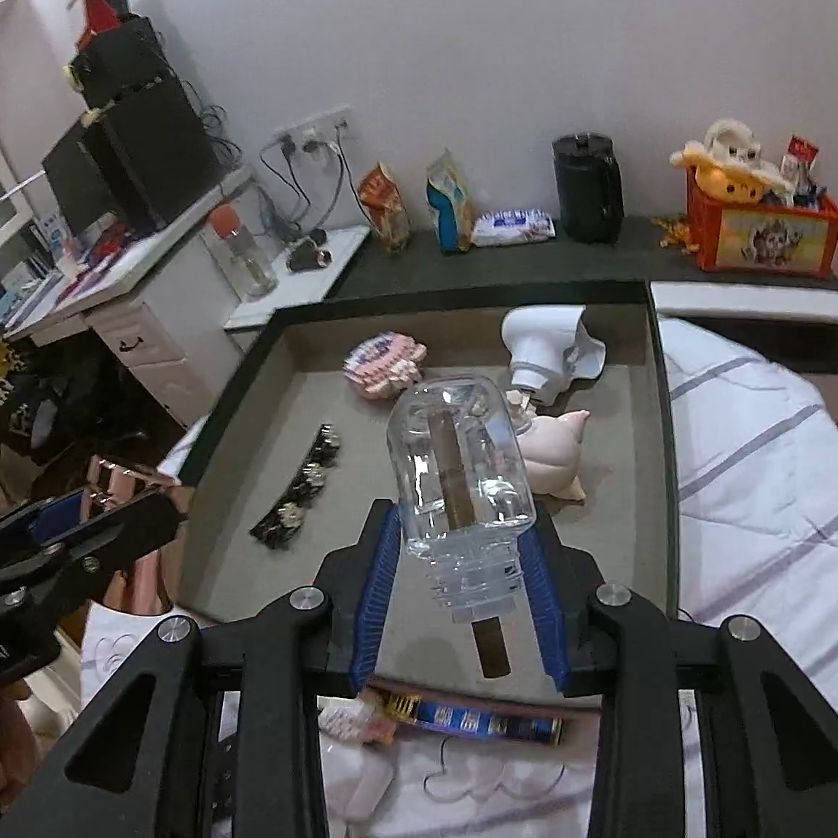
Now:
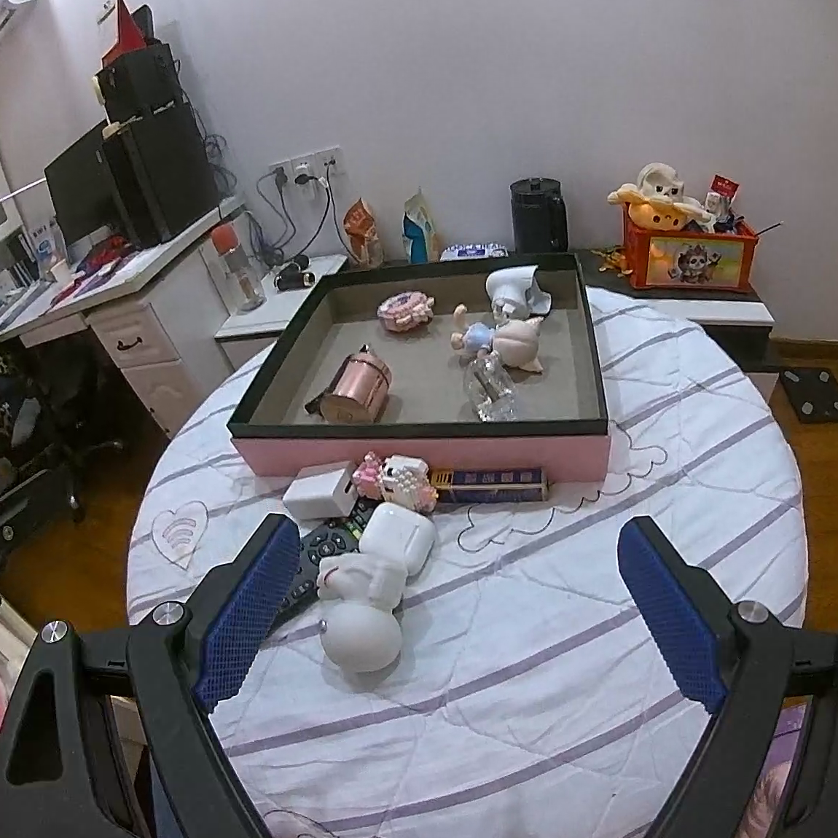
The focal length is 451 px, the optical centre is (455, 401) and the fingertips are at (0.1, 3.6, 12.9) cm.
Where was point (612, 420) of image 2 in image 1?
[683, 609]
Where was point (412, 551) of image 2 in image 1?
[355, 806]
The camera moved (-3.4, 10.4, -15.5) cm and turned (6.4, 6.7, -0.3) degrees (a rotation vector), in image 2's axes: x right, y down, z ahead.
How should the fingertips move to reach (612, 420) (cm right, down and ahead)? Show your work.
Match in image 1: (683, 609)
Lens distortion: too large to triangulate
Estimated depth ≈ 33.6 cm
Right of the camera ≈ 12.2 cm
Down from the camera ≈ 1.4 cm
From the fingertips = (right, down, depth) − fingertips = (12.2, 1.4, 33.6) − (0.1, 3.6, 12.9) = (12.1, -2.2, 20.7) cm
Between the fingers? no
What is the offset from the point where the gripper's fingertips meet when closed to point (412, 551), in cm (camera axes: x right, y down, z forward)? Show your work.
Match in image 1: (355, 806)
Lens distortion: too large to triangulate
Estimated depth ≈ 26.6 cm
Right of the camera ≈ -2.6 cm
Down from the camera ≈ 9.2 cm
From the fingertips = (right, down, depth) − fingertips = (-2.6, 9.2, 26.6) − (0.1, 3.6, 12.9) = (-2.7, 5.6, 13.7) cm
Between the fingers? no
